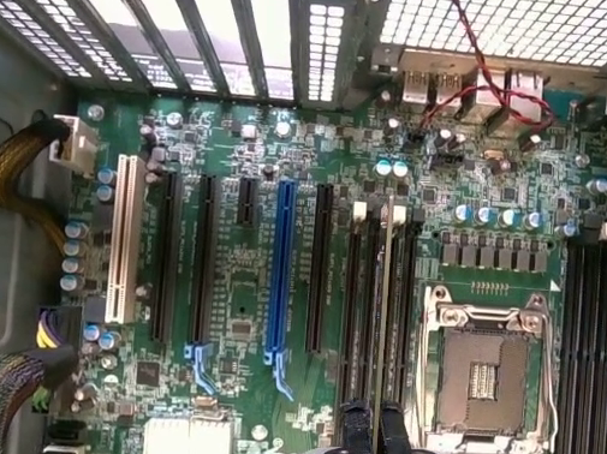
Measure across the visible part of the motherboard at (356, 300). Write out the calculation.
Actual size: about 27.5 cm
Endpoints: (63, 304), (564, 298)
Apparent size = sqrt((564 - 63)^2 + (304 - 298)^2) = 501 px
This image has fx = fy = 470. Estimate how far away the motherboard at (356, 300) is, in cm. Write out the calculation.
Depth = focal length * actual size / apparent size = 470 * 27.5 / 501 = 25.8 cm
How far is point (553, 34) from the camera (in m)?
0.20
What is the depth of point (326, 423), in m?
0.26
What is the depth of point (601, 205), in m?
0.27
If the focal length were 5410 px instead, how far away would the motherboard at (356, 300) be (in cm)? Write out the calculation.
Depth = focal length * actual size / apparent size = 5410 * 27.5 / 501 = 297.0 cm
